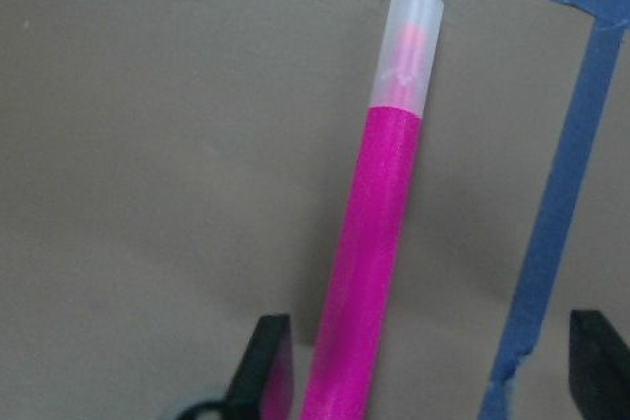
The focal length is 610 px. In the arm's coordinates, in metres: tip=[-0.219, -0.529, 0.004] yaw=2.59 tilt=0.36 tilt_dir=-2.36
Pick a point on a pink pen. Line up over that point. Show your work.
Pink pen: pixel (361, 277)
Spot straight below the gripper: (425, 338)
Error right in the picture ≈ -0.018 m
Error up in the picture ≈ 0.016 m
Picture right, in the arm's axes = (cos(yaw), sin(yaw)) = (cos(2.59), sin(2.59)) = (-0.852, 0.524)
Picture up, in the arm's axes = (-sin(yaw), cos(yaw)) = (-0.524, -0.852)
Move = error right · picture right + error up · picture up = -0.018 · (-0.852, 0.524) + 0.016 · (-0.524, -0.852) = (0.007, -0.023) m
Goal = tip + move = (-0.219, -0.529) + (0.007, -0.023) = (-0.212, -0.552) m
Length of the move = √(0.007² + (-0.023)²) = 0.024 m
Lined up already (within 0.02 m)? 0.024 ≥ 0.02, so no
